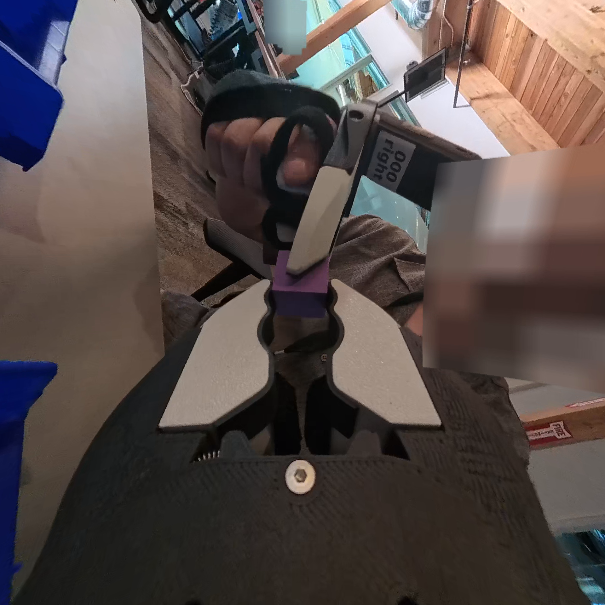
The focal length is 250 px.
What's the camera's distance to the spot at (313, 167) in centimeters? 13.9 cm
Give an estimate of the distance between the spot at (313, 167) and the spot at (221, 106). [centimeters] 8.7 cm
ok so the spot at (102, 260) and the spot at (221, 106), which one is further away from the camera in this shot The spot at (102, 260)
Which lies at a shorter distance from the camera: the spot at (417, 81) or the spot at (173, 16)? The spot at (417, 81)
which one is more distant the spot at (214, 328) or the spot at (4, 132) The spot at (4, 132)
how far between the spot at (417, 81) and the spot at (102, 260)
[centimeters] 280.2 cm
